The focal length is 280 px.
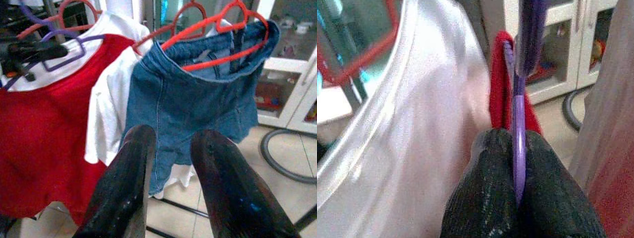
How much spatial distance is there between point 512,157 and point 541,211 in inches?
0.73

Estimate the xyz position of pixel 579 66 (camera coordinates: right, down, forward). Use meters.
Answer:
(0.439, -0.221, 1.159)

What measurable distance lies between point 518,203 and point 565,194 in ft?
0.038

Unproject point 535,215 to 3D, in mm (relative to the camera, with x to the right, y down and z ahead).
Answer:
(13, 21, 61)

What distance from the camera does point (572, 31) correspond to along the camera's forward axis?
1044mm

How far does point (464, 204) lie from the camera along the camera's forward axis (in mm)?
63

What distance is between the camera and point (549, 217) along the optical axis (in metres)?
0.059

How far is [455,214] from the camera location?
0.208 ft

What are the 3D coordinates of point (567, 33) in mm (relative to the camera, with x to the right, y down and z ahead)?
(359, -334, 1066)

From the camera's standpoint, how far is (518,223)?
0.064m

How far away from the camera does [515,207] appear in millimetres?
63

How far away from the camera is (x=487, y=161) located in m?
0.072

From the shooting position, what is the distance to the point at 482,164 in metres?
0.071

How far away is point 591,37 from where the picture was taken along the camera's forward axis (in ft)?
3.550
